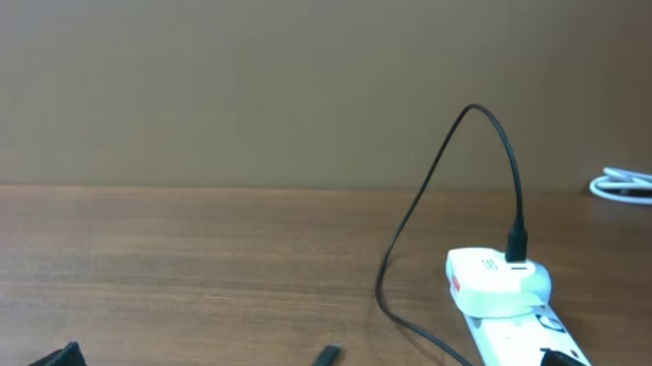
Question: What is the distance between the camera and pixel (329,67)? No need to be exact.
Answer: approx. 58 centimetres

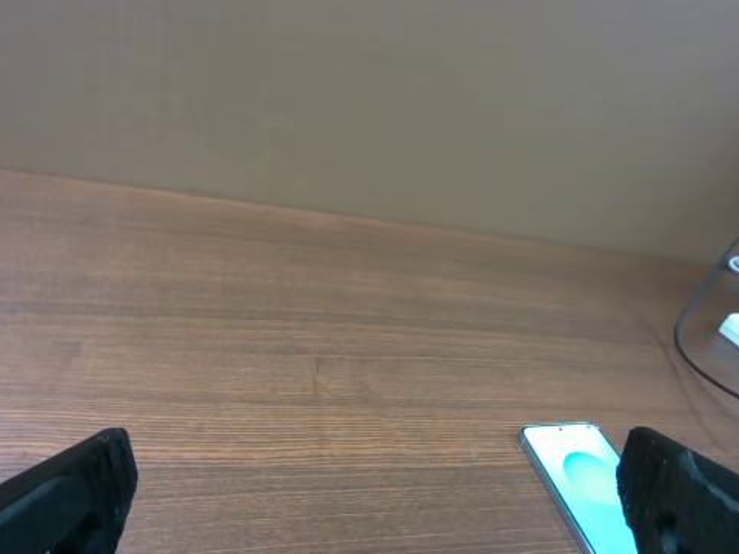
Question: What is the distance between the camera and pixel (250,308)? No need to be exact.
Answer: approx. 43 centimetres

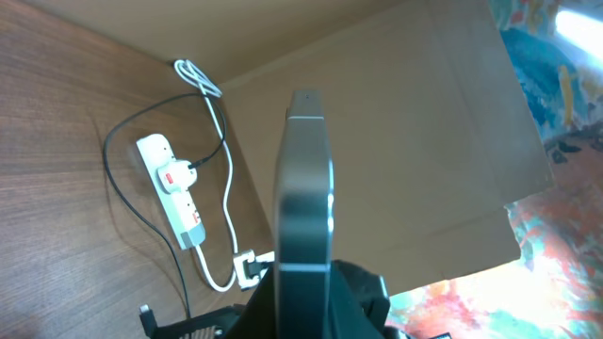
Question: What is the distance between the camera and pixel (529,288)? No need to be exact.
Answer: approx. 203 centimetres

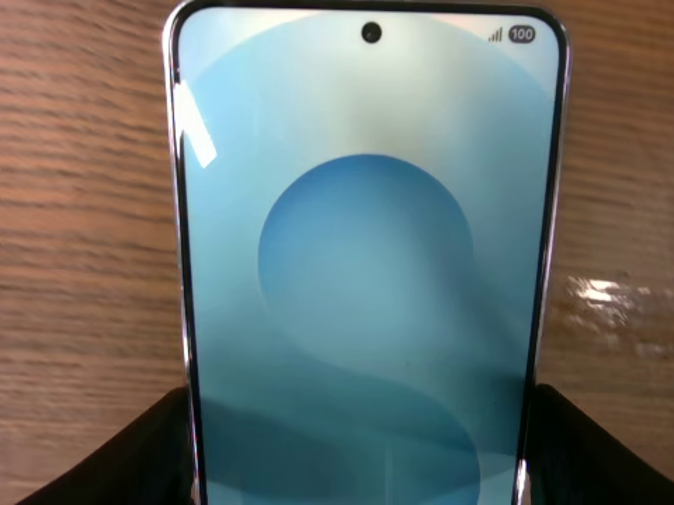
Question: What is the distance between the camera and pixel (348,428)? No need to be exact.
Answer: approx. 9 centimetres

